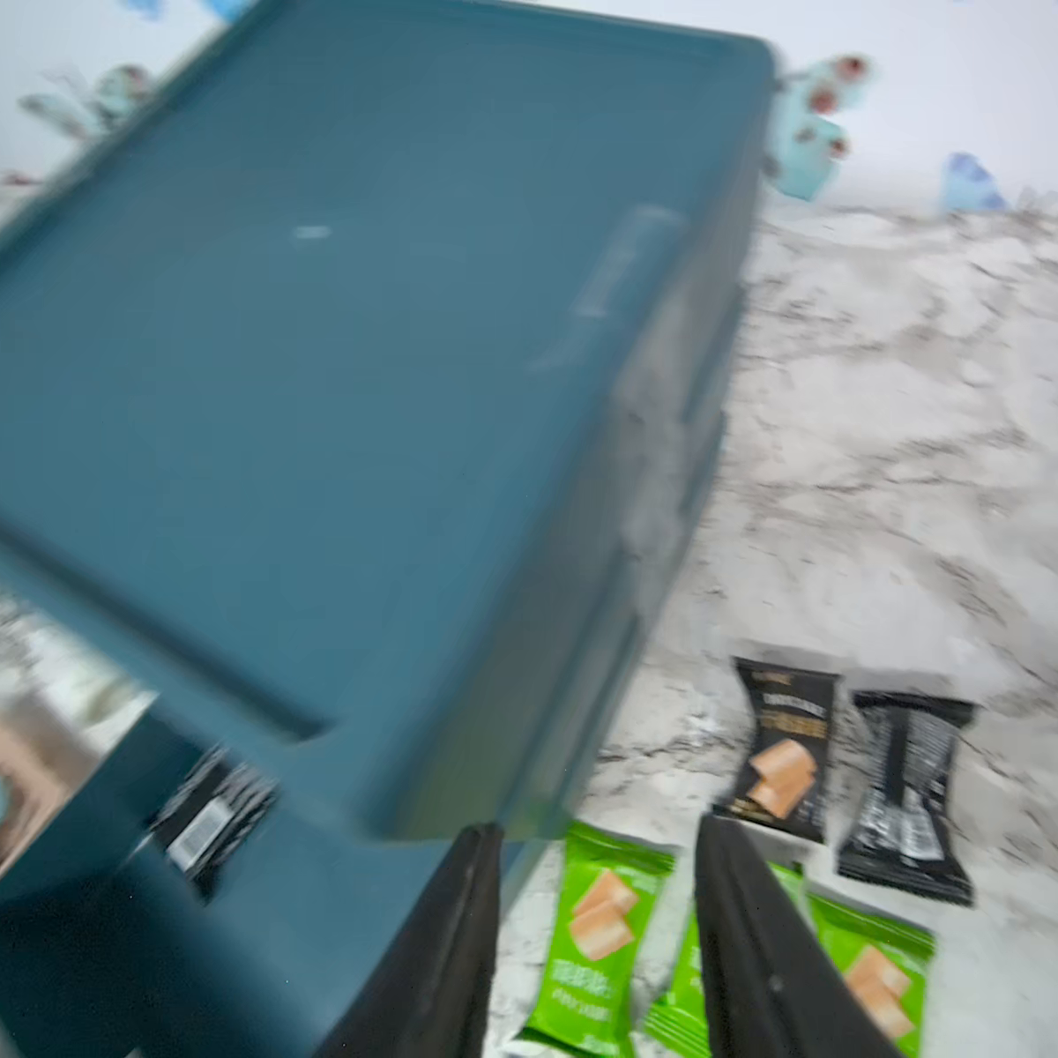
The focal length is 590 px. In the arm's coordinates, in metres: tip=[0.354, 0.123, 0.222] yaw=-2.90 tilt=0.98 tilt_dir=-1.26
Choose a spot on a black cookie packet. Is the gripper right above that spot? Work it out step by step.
Black cookie packet: at (899, 853)
Where the gripper would land: (628, 878)
Gap right in the picture ~ 0.119 m
Gap up in the picture ~ 0.010 m
Picture right, in the arm's axes = (cos(yaw), sin(yaw)) = (cos(-2.90), sin(-2.90)) = (-0.971, -0.239)
Picture up, in the arm's axes = (-sin(yaw), cos(yaw)) = (0.239, -0.971)
Move = gap right * picture right + gap up * picture up = 0.119 * (-0.971, -0.239) + 0.010 * (0.239, -0.971) = (-0.113, -0.038) m
New position = tip + move = (0.354, 0.123) + (-0.113, -0.038) = (0.241, 0.085) m
Length of the move = sqrt((-0.113)**2 + (-0.038)**2) = 0.119 m
Lined up (within 0.02 m)? 0.119 >= 0.02, so no
